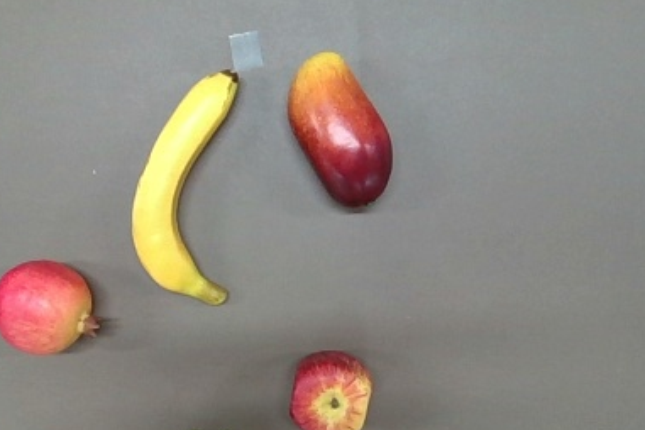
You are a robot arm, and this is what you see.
Operator: Which direction in the image, down or up, should the apple be moved toward the pomegranate?
Robot: Up
Operator: Pretend the robot grabs the apple and brings it to the pomegranate. Does the gripper carry it left or right in the frame?
Robot: Left
Operator: The pomegranate is where the oblong red-yellow fruit at pixel [341, 131] has to end up. Which way does it move, left or right?
Robot: Left
Operator: Going by the photo, to move the banana to where the apple is, would you go right or left?
Robot: Right
Operator: In this photo, which way must the banana travel vertically to reach the pomegranate: up or down?
Robot: Down
Operator: For grasp planning: is the width of the oblong red-yellow fruit at pixel [341, 131] more than 10 cm?
Robot: No
